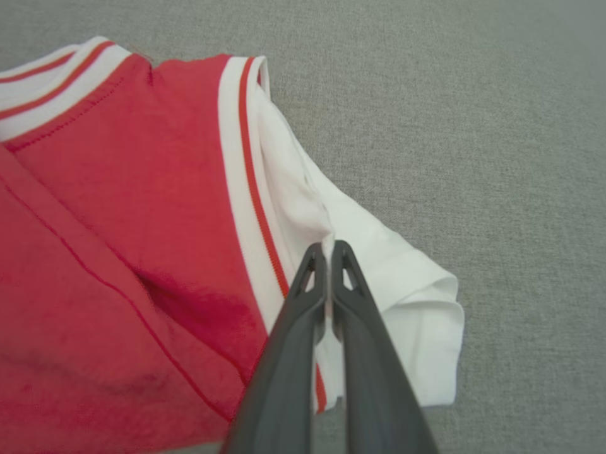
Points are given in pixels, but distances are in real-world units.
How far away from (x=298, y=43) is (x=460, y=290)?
16.8 cm

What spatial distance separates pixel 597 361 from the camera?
0.122m

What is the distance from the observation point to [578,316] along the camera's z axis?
5.09 inches

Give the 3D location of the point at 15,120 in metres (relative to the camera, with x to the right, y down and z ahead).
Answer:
(-0.126, -0.047, 0.137)

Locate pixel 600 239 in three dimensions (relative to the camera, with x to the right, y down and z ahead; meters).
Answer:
(0.148, 0.006, 0.146)

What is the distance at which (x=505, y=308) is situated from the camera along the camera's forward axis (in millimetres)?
129

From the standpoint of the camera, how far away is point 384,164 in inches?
6.07

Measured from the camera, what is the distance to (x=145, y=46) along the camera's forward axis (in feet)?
0.576

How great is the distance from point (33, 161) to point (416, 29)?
9.32 inches

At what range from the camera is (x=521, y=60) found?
8.28 inches

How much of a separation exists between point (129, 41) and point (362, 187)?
156 mm

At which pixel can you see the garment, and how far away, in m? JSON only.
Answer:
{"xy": [392, 278], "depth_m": 0.112}

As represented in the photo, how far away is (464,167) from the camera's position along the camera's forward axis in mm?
159

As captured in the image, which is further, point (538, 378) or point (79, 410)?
point (538, 378)

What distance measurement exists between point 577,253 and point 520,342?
5.8cm

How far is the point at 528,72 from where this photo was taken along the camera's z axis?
0.671 feet

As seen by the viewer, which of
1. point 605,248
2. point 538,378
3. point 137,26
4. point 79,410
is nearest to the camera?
point 79,410

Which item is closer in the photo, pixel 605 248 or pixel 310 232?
pixel 310 232
